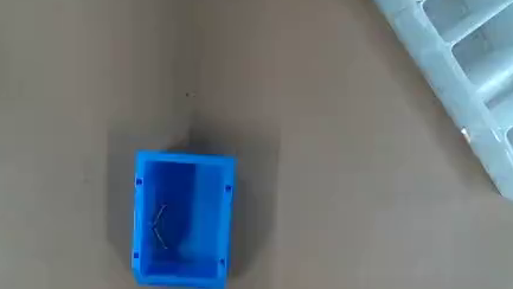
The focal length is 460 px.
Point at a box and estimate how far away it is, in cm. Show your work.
Pixel: (140, 232)
Edge pixels: (134, 217), (232, 223)
Size in pixels = √((232 - 134)² + (223 - 217)²) = 98 px
Physical size ≈ 11.4 cm
Distance = focal length × physical size / size in pixels = 460 × 11.4 / 98 = 53.5 cm
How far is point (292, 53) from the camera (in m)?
0.578
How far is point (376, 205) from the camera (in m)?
0.604
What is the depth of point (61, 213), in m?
0.615
